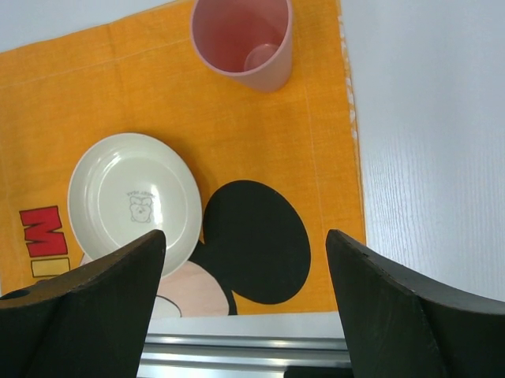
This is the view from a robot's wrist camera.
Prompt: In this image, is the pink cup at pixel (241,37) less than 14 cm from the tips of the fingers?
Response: no

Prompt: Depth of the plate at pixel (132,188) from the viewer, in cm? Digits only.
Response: 42

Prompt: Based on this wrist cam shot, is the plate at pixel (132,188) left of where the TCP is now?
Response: yes

